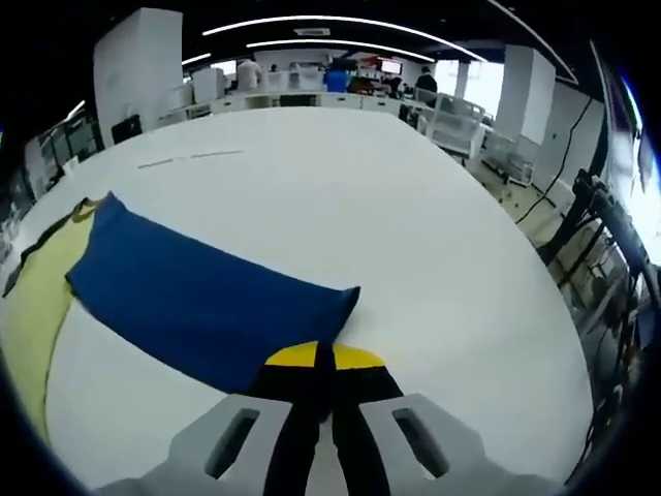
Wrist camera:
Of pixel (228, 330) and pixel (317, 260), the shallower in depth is pixel (228, 330).
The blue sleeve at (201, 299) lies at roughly 133 mm from the camera.
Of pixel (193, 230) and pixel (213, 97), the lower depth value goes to pixel (193, 230).
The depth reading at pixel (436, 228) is 207 mm.
